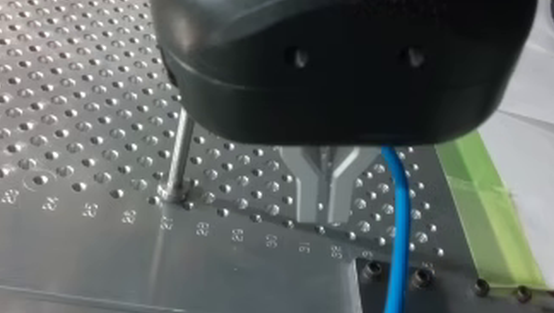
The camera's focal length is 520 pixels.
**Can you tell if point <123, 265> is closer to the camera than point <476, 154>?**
Yes

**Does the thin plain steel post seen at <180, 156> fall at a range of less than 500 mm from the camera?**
Yes

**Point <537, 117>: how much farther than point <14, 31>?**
~132 mm

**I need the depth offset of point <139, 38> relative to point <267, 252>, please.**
~123 mm

